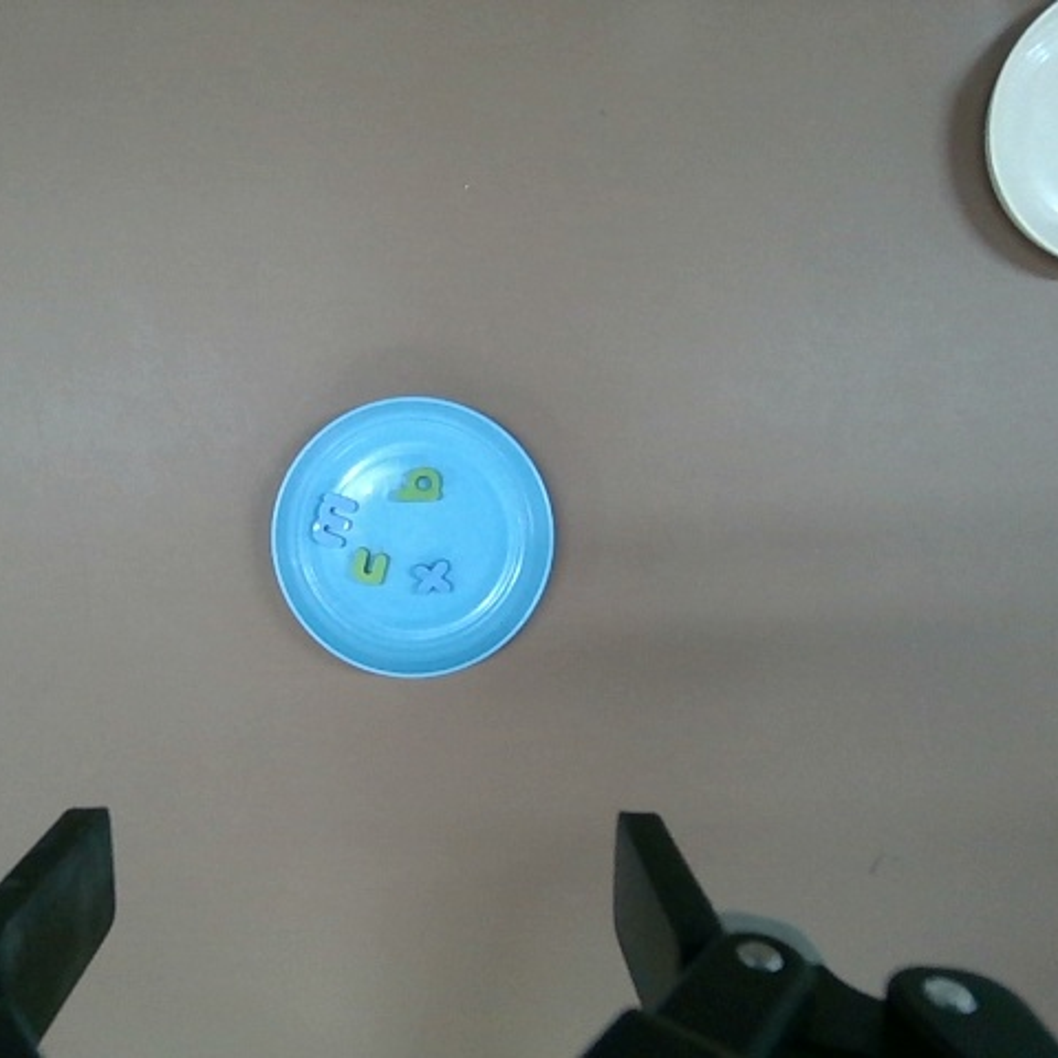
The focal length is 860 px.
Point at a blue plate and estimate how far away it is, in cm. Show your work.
Position in the image: (413, 512)
Edge pixels: (272, 536), (552, 536)
Apparent size = 552 - 272 = 280 px
True size ≈ 19.9 cm
Depth = focal length × true size / apparent size = 860 × 19.9 / 280 = 61.1 cm
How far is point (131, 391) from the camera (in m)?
0.618
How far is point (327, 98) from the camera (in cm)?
60.4
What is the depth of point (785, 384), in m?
0.626
